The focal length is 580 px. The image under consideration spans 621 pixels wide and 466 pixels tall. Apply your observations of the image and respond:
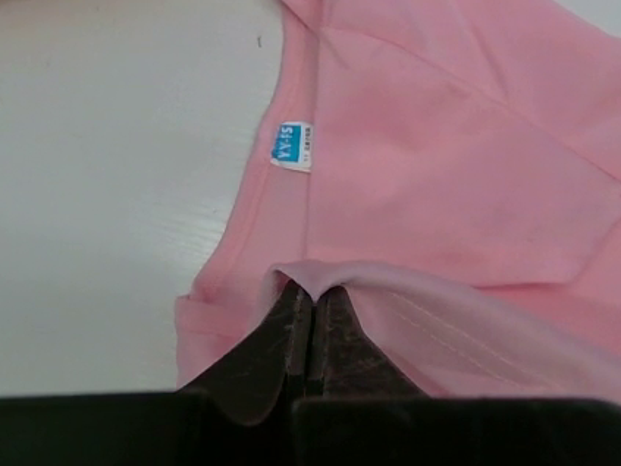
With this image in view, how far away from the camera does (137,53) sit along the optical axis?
1.022 ft

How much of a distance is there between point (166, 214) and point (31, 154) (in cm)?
8.2

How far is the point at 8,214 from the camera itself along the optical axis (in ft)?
1.004

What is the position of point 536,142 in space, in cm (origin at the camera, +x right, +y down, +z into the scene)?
(11.0, -4.4, 27.2)

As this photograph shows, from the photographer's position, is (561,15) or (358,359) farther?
(561,15)

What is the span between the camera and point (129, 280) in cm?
29.2

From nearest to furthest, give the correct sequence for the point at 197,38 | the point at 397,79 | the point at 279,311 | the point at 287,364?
the point at 287,364 < the point at 279,311 < the point at 397,79 < the point at 197,38

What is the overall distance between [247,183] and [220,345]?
0.081 meters

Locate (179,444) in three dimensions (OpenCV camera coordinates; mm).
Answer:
(-9, 14, 39)

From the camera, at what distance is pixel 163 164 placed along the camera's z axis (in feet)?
0.983

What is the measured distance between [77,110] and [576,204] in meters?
0.258

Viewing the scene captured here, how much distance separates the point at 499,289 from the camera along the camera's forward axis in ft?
0.877

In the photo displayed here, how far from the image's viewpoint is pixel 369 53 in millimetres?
282

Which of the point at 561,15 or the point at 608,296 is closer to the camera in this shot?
the point at 608,296

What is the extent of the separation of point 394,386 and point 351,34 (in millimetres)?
238

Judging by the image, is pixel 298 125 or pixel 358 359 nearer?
pixel 358 359

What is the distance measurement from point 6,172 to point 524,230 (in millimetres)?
267

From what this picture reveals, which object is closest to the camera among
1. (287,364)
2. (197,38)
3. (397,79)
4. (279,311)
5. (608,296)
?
(287,364)

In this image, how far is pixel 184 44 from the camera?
30.9 cm

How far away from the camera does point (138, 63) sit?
310 mm

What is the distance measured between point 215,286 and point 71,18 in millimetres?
170

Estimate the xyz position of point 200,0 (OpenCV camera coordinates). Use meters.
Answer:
(-0.059, -0.125, 0.312)

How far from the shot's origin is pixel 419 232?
276mm
